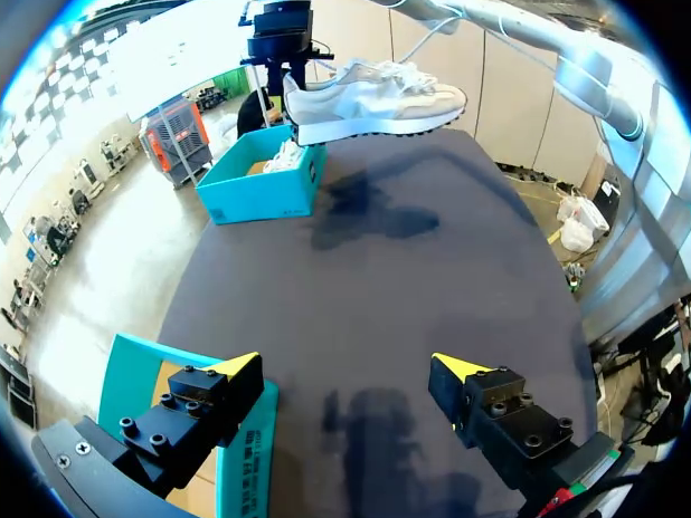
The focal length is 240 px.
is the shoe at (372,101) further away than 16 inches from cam no
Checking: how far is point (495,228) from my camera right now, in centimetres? Point (495,228) appears at a camera distance of 51.0 centimetres.
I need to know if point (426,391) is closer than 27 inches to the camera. yes
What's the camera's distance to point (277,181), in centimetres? In camera coordinates, point (277,181) has a depth of 50.6 centimetres.
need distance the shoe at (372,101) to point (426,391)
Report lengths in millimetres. The direct distance between the shoe at (372,101) and point (426,391) works out to 436 millimetres.
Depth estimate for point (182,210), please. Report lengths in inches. From the lens, point (182,210) is about 89.1 inches away.
